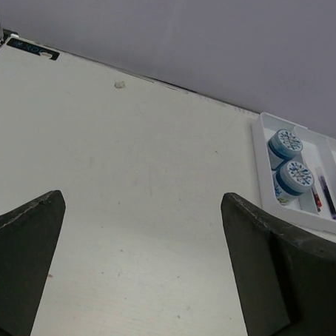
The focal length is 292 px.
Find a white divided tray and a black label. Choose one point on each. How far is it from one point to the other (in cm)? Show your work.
White divided tray: pixel (261, 143), depth ≈ 65.0 cm
Black label: pixel (32, 49), depth ≈ 65.0 cm
Gap across the image ≈ 55.6 cm
Depth gap = 65.0 - 65.0 = 0.0 cm
Straight-line distance = sqrt(gap across the image^2 + depth gap^2) = sqrt(55.6^2 + 0.0^2) = 55.6 cm
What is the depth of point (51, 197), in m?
0.13
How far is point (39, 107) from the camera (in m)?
0.56
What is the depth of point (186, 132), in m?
0.64
